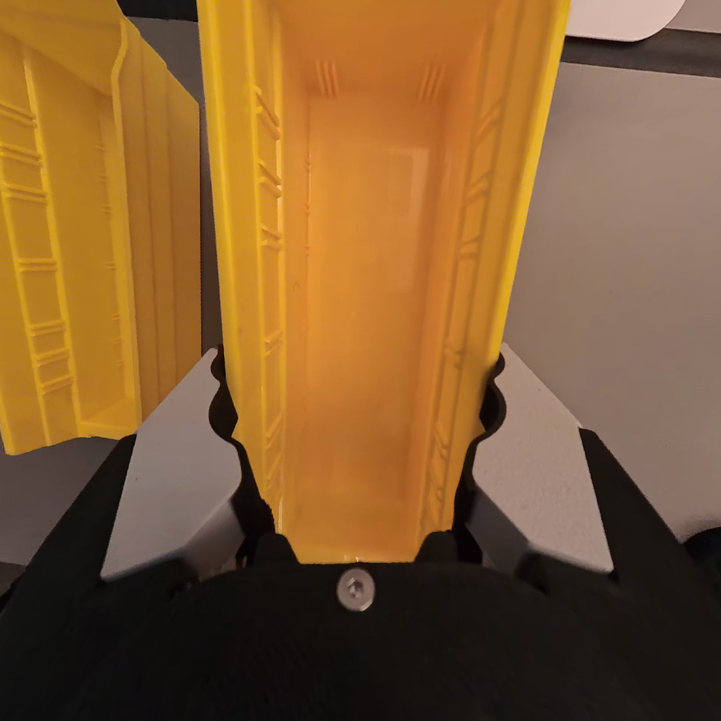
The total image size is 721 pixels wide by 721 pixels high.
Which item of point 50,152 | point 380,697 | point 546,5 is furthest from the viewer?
point 50,152

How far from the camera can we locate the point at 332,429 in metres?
0.233

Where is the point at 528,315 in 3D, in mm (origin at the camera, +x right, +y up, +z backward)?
(148, 39, -284)

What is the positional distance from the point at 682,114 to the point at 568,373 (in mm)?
204

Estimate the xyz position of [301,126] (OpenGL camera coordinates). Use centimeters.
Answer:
(-3.1, 12.1, -16.9)

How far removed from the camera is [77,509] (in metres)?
0.066

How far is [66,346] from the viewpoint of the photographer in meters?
0.264

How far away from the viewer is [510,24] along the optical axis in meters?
0.113

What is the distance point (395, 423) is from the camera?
0.228 metres

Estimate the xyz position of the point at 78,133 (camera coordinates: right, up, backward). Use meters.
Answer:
(-0.209, 0.169, -0.243)

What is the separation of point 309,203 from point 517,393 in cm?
17.1

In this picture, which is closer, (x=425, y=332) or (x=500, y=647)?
(x=500, y=647)

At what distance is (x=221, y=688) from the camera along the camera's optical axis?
0.040 metres

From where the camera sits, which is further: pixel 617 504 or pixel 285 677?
pixel 617 504

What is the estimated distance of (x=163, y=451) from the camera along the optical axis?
79 mm

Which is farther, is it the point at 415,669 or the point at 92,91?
the point at 92,91

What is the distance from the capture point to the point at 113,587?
54 mm

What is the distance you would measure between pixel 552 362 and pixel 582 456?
0.824 ft

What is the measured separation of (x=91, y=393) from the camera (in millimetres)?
291

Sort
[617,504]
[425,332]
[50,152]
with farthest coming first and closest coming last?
[50,152], [425,332], [617,504]

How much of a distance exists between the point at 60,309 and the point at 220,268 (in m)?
0.231

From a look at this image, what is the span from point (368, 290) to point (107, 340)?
0.834 ft

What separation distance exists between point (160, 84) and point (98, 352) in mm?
216
